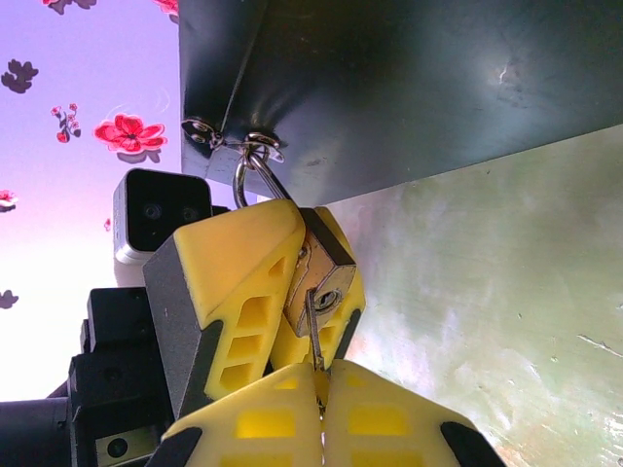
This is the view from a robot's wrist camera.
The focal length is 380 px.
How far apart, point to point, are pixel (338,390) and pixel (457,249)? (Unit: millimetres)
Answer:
124mm
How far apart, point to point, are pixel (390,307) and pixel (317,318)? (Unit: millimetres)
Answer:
131mm
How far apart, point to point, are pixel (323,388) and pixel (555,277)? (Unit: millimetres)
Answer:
100mm
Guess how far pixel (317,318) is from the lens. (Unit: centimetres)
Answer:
11.5cm
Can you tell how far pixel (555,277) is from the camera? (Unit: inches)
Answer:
5.2in
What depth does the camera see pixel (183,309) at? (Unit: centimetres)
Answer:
10.6cm
